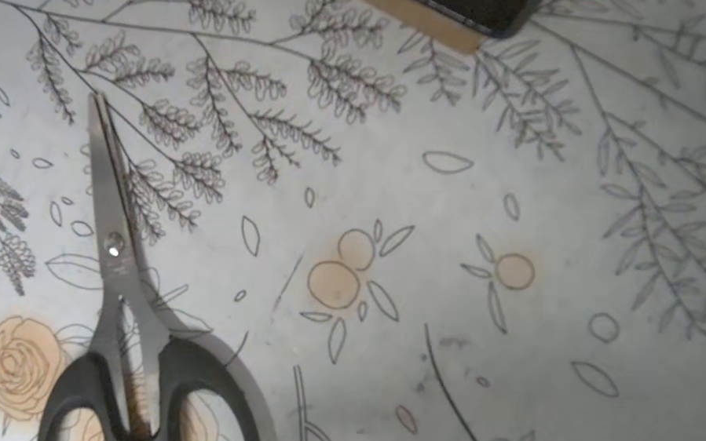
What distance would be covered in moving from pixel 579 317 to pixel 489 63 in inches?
2.37

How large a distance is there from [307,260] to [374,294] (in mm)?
18

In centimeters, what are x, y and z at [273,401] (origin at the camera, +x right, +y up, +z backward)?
(-2.0, -4.3, -13.0)

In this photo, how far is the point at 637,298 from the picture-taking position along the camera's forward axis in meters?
0.139

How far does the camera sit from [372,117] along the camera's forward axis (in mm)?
142

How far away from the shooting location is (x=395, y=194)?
13.9 cm

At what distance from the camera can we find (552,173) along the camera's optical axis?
14.2 cm

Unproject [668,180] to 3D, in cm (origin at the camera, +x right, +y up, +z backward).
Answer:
(6.8, 0.7, -14.3)

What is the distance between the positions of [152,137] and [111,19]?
34 millimetres

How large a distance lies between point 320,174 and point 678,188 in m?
0.080

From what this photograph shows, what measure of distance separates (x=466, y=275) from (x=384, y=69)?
52mm

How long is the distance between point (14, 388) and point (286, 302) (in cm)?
7.9

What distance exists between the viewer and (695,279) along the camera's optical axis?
0.460 feet

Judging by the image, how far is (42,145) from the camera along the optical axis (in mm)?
135

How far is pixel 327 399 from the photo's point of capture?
0.131 metres

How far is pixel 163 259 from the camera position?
0.133m

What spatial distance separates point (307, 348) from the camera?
13.2 cm

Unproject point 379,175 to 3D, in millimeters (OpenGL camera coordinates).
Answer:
(5, 10, -140)
